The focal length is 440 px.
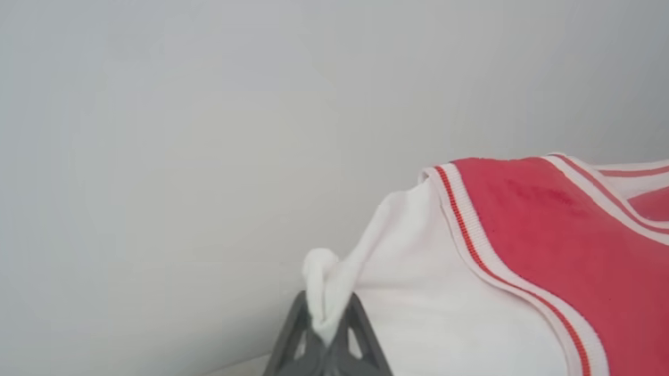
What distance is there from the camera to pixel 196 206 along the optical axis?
16.18 inches

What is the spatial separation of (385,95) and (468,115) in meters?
0.08

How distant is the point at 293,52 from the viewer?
331 mm

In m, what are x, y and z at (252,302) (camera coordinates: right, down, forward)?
(-0.097, 0.138, 0.514)

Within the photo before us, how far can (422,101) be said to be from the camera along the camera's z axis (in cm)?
38.0

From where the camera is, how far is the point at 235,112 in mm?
355

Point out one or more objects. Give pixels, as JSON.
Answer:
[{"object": "plain pale wall", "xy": [32, 96]}]

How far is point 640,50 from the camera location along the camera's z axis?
385 mm

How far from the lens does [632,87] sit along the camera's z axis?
0.41 meters

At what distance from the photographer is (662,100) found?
426 mm

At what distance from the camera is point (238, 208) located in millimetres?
420

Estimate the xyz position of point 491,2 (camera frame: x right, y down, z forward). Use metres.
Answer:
(0.117, -0.138, 0.334)

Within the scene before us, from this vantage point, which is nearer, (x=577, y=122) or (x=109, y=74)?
(x=109, y=74)

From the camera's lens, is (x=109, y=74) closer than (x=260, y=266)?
Yes

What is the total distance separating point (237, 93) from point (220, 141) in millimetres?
47

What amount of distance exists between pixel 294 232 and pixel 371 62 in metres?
0.19

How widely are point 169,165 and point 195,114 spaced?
5.7 cm

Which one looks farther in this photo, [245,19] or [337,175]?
[337,175]
